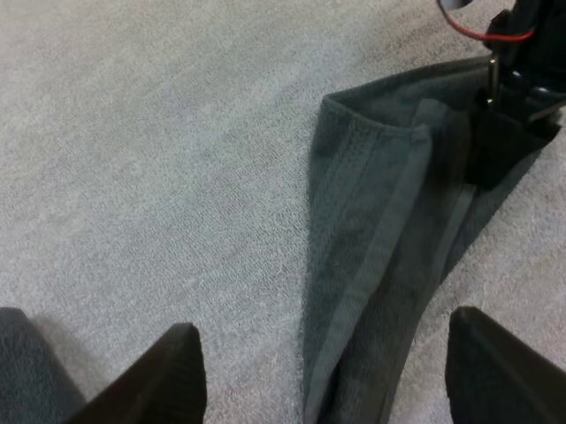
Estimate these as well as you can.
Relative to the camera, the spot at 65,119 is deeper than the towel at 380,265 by 8.3 cm.
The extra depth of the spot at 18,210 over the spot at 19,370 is 7.8 cm.
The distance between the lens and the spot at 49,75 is 46.7 cm.
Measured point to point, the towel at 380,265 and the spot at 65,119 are 28.3 cm apart.
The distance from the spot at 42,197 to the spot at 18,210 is 2.0 cm.
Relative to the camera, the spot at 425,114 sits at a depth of 39.7 cm.
